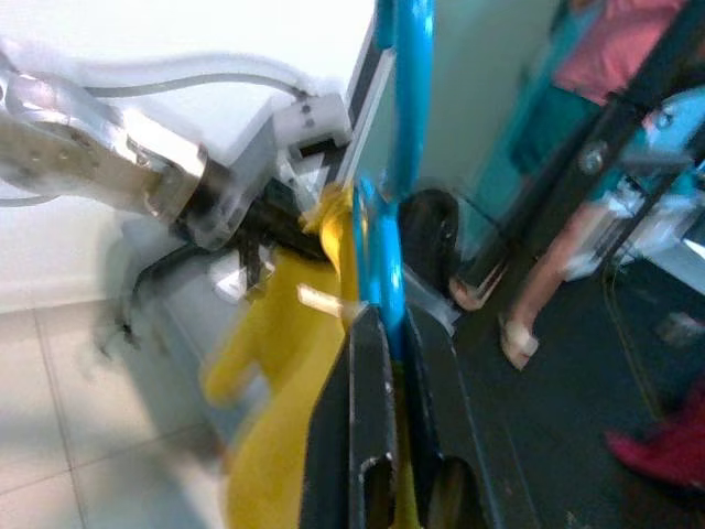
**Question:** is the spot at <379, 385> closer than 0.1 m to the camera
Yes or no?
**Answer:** Yes.

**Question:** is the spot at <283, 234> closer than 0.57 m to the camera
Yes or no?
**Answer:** Yes.

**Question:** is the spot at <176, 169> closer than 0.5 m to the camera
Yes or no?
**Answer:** Yes.

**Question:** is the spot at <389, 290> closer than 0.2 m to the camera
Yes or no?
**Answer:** Yes.

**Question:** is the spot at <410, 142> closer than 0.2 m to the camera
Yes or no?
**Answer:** Yes.

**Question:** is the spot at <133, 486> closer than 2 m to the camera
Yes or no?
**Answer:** Yes.

